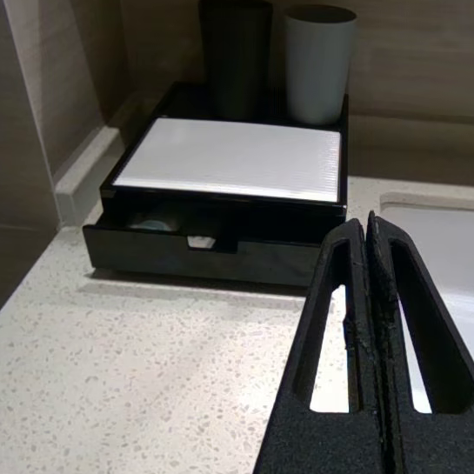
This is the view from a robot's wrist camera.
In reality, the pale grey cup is 6.4 cm wide.
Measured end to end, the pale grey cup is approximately 12.5 cm.
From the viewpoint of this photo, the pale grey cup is 59.4 cm away.
